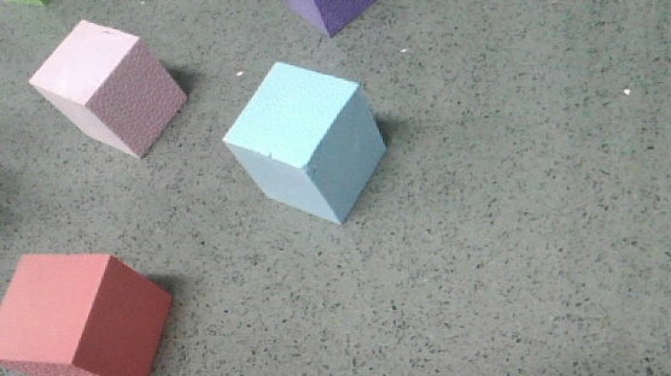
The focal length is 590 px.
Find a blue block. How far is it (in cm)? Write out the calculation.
Location: (307, 139)
Endpoints: (249, 102), (370, 174)
Apparent span = sqrt((370 - 249)**2 + (174 - 102)**2) = 141 px
Physical span ~ 8.2 cm
Depth = focal length * physical span / apparent span = 590 * 8.2 / 141 = 34.3 cm
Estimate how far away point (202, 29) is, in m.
0.48
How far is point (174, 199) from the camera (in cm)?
40.7
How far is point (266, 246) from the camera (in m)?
0.37
